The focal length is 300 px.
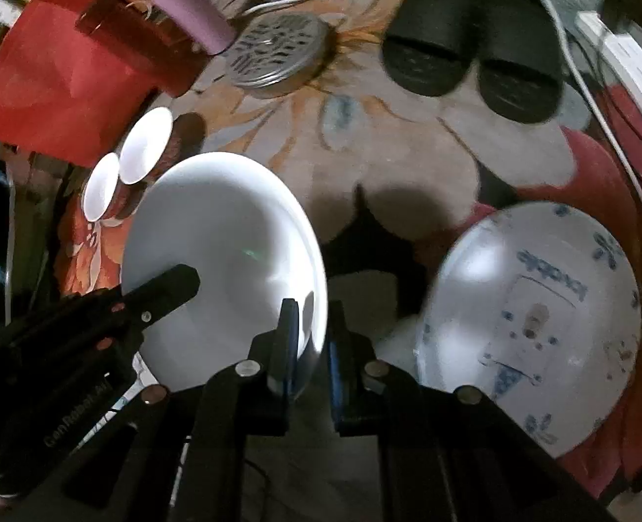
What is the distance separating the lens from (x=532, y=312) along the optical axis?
182 mm

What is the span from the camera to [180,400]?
0.068m

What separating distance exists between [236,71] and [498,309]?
371 mm

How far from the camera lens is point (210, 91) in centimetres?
36.9

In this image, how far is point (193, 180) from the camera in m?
0.119

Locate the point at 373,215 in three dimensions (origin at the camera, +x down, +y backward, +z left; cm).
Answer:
(-4.1, -26.5, -4.7)

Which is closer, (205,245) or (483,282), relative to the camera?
(205,245)

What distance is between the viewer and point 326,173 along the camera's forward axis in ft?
0.940

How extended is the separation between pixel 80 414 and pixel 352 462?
0.248m

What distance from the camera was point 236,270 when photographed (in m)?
0.147

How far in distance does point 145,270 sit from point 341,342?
4.05 inches

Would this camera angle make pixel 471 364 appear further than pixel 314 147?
No

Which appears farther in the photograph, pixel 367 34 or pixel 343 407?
pixel 367 34

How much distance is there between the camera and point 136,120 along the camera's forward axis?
433 mm

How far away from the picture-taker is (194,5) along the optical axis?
28.0 centimetres

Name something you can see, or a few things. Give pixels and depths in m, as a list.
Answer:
- patterned plate (528, 319): 0.182 m

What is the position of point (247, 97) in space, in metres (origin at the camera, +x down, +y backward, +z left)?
(-0.209, -0.339, 0.093)

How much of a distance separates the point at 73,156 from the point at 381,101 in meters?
0.529
